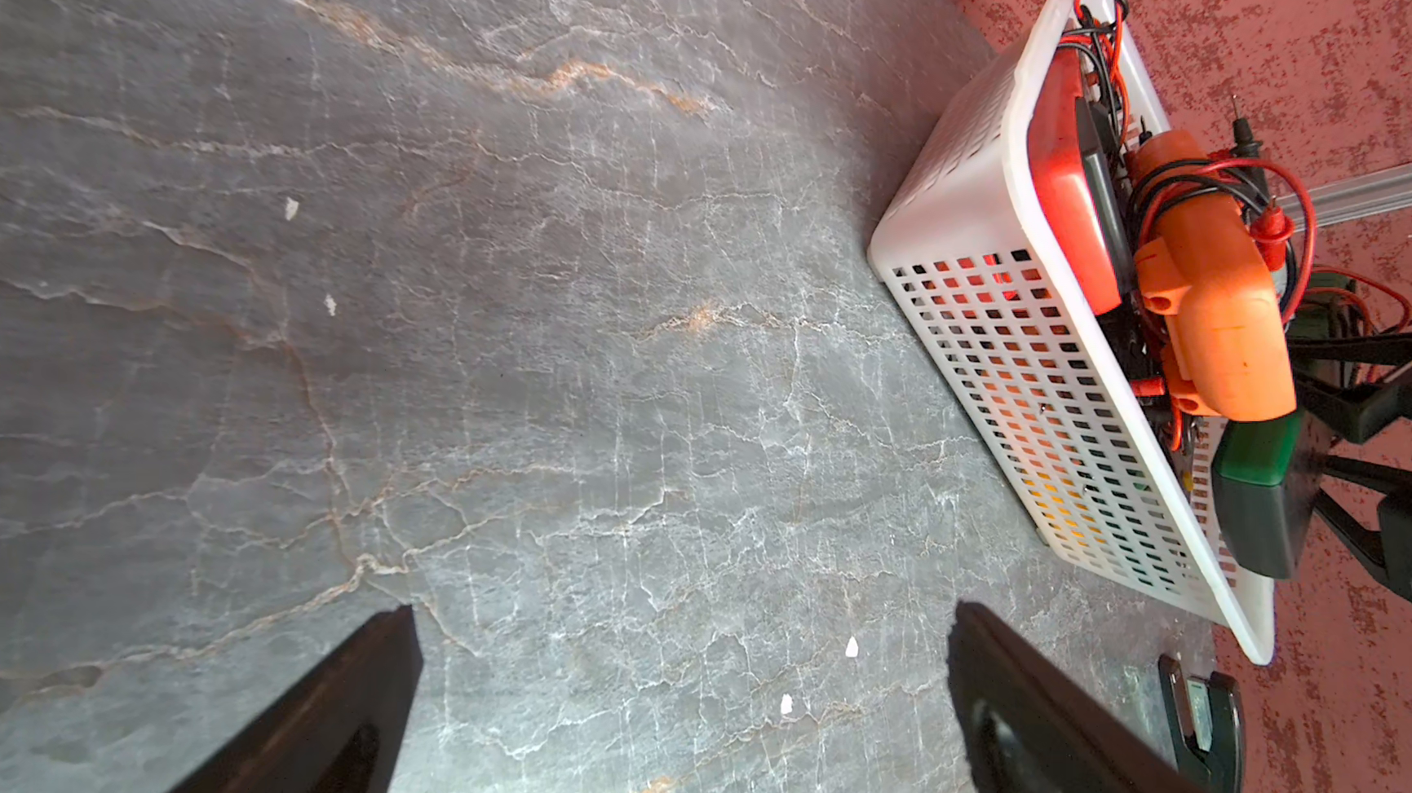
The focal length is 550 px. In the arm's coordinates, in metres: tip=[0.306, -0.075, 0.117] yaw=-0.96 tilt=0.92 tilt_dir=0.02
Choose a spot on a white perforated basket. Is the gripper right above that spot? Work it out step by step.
White perforated basket: at (970, 263)
Spot straight below the gripper: (485, 561)
Gap right in the picture: about 0.206 m
Gap up in the picture: about 0.120 m
Picture right, in the arm's axes = (cos(yaw), sin(yaw)) = (cos(-0.96), sin(-0.96)) = (0.574, -0.819)
Picture up, in the arm's axes = (-sin(yaw), cos(yaw)) = (0.819, 0.574)
Move = gap right * picture right + gap up * picture up = 0.206 * (0.574, -0.819) + 0.120 * (0.819, 0.574) = (0.217, -0.100) m
New position = tip + move = (0.306, -0.075) + (0.217, -0.100) = (0.523, -0.175) m
Distance to move = sqrt(0.217^2 + (-0.100)^2) = 0.239 m
Lined up (within 0.02 m)? 0.239 >= 0.02, so no
